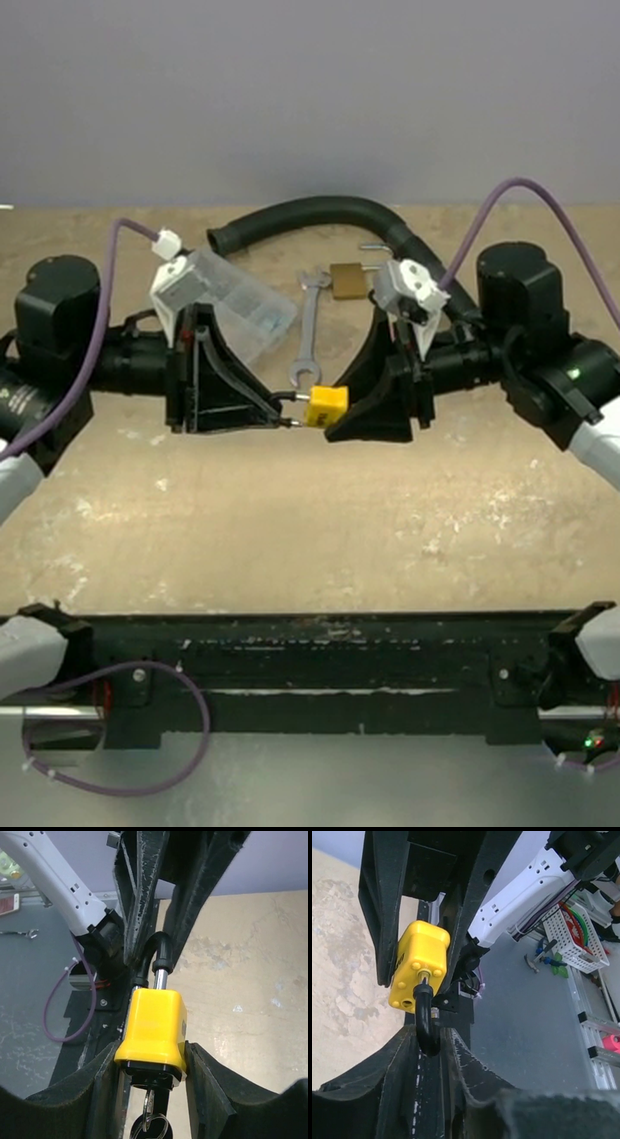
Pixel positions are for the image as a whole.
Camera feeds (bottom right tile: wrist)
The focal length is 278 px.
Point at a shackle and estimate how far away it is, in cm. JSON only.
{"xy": [426, 1023], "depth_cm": 13.5}
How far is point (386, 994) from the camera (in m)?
0.556
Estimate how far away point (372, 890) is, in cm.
17.8
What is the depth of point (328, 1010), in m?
0.480
